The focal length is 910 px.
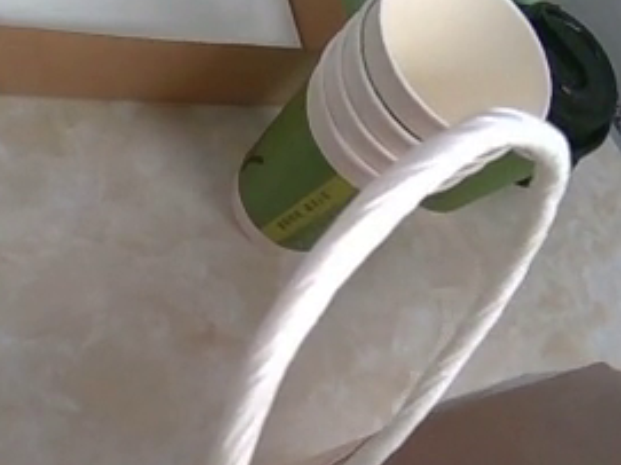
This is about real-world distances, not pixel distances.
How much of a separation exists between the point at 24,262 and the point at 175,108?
0.132 meters

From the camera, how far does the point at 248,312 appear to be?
0.468 m

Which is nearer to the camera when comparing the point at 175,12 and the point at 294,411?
the point at 294,411

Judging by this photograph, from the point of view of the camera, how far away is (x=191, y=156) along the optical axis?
48.9 cm

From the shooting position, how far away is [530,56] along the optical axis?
16.09 inches

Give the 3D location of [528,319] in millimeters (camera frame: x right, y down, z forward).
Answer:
(132, 55, 578)

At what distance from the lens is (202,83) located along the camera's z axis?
0.484 meters

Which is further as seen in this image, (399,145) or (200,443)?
(200,443)

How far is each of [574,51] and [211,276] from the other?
0.218 meters

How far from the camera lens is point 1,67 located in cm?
41.8

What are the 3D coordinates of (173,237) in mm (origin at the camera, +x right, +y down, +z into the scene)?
(-71, 2, 462)

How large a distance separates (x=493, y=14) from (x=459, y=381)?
8.42 inches

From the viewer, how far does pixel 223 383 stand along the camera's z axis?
0.443 m

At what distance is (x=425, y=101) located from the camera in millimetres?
367

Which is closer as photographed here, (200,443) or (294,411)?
(200,443)

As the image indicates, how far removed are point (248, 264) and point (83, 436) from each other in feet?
0.439

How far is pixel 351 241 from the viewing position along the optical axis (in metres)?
0.073

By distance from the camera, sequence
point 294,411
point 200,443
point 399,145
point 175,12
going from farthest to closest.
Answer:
point 175,12 > point 294,411 > point 200,443 > point 399,145

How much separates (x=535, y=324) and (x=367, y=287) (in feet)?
0.405

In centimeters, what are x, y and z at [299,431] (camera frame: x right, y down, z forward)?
(-0.6, 10.1, 45.5)

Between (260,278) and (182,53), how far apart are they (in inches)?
4.83

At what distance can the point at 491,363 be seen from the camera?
54.6 centimetres

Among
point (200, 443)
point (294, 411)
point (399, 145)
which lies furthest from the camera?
point (294, 411)
